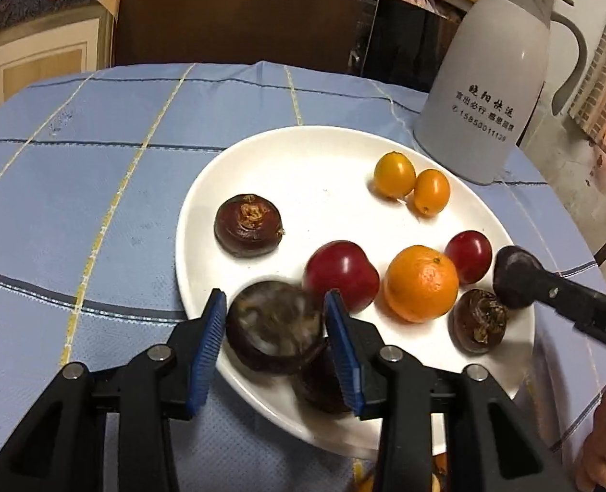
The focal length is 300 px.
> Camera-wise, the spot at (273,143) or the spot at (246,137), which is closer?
the spot at (273,143)
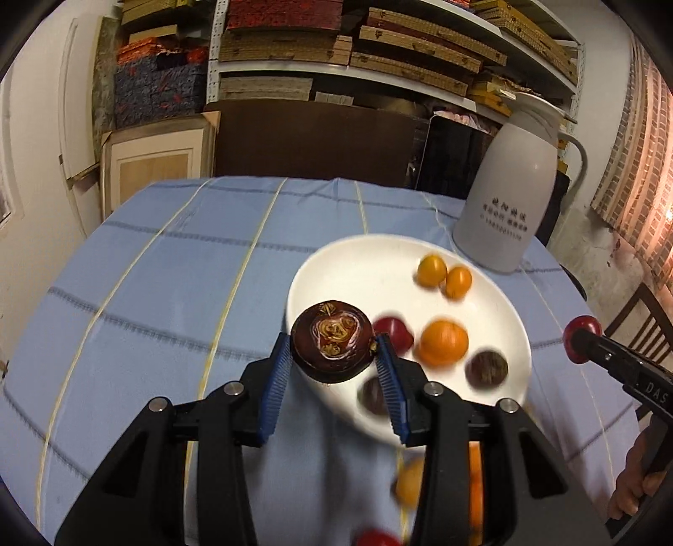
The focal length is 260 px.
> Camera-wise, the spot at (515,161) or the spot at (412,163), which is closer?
the spot at (515,161)
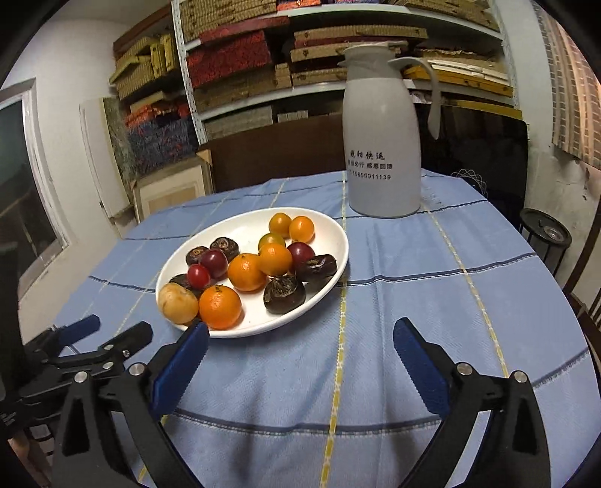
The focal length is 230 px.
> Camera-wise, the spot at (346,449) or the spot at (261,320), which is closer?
the spot at (346,449)
